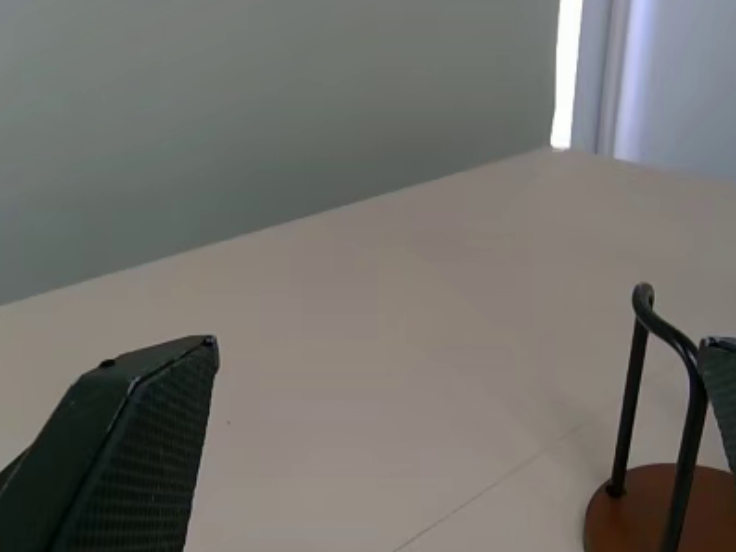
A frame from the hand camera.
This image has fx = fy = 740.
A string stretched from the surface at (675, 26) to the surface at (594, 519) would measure eighty centimetres.
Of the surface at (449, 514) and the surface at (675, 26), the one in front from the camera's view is the surface at (449, 514).
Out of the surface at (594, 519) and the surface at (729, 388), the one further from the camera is the surface at (594, 519).
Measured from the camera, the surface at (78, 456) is seven centimetres away.
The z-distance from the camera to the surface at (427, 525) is thirty-four centimetres.
